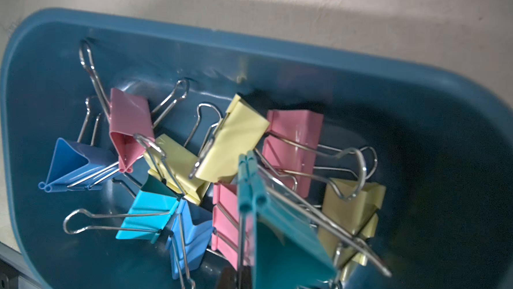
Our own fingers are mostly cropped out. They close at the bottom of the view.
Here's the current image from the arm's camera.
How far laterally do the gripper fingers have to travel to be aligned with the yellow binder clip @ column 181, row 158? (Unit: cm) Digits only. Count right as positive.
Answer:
-4
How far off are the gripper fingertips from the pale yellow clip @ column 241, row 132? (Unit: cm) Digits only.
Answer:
7
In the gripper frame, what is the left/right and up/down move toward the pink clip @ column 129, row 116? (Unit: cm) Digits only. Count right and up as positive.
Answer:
-7, 6
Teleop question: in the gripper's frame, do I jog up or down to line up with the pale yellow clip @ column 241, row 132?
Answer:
up
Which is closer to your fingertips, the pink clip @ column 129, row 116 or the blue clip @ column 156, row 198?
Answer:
blue clip
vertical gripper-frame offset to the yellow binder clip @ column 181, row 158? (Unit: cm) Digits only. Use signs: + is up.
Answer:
3
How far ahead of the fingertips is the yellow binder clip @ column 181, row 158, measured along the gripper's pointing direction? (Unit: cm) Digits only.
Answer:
7
